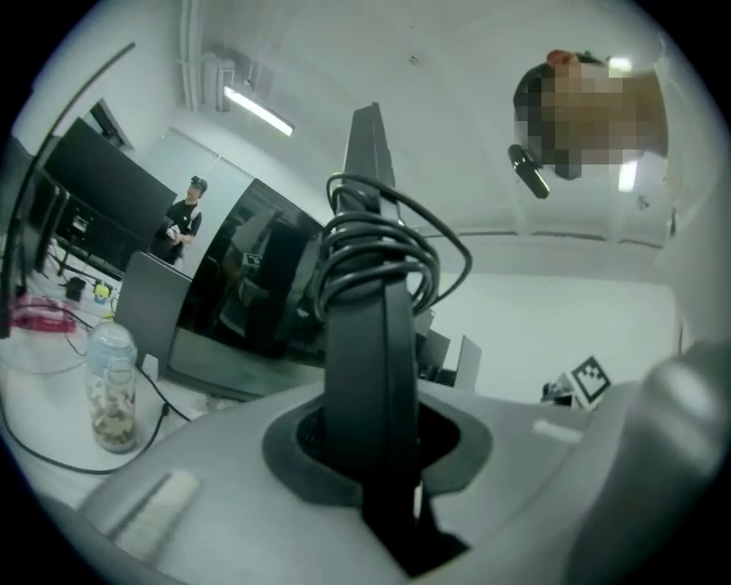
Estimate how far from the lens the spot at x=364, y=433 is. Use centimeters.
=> ~6.4 cm.
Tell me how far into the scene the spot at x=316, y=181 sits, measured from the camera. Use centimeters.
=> ~259.8 cm.
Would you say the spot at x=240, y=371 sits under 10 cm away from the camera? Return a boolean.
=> False
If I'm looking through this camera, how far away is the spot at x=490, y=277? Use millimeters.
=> ~2504 mm.
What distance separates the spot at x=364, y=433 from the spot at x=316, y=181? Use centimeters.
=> ~334.4 cm.
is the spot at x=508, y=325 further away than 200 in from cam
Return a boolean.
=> False
